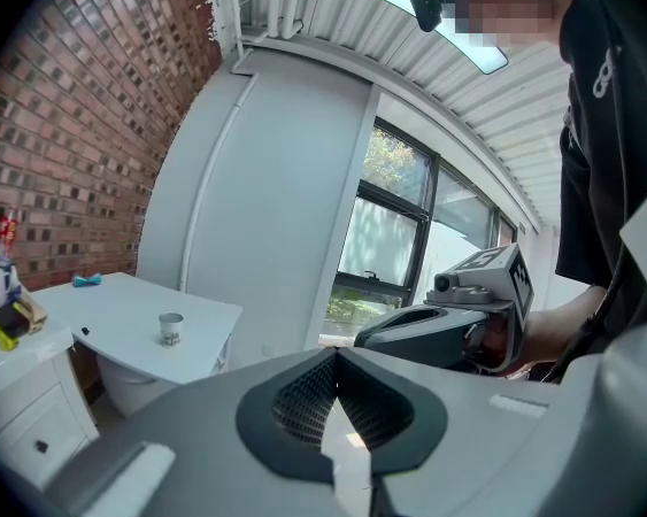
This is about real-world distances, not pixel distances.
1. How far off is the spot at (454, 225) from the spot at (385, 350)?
247.9cm
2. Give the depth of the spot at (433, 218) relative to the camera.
178.1cm
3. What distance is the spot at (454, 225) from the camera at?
187.6cm
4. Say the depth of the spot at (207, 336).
52.4cm
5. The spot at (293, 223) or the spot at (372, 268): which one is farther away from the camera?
the spot at (372, 268)
